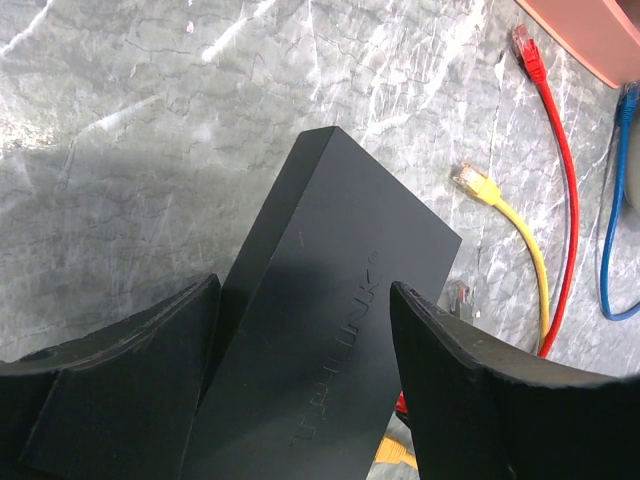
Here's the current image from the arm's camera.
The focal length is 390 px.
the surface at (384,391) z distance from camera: 7.1 inches.
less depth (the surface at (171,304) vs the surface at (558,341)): The surface at (171,304).
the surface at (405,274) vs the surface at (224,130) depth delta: 1.2 inches.
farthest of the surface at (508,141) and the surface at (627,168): The surface at (627,168).
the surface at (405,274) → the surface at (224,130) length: 3.9 inches.
